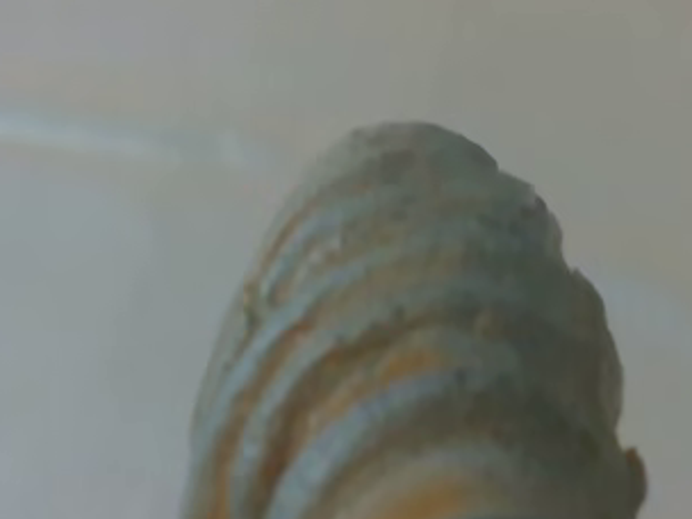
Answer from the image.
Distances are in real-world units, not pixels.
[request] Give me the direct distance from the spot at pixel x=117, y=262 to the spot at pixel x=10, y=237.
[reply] 5.3 centimetres
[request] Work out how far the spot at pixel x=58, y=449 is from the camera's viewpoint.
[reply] 41.5 centimetres
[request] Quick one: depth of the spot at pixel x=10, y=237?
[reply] 45.1 centimetres
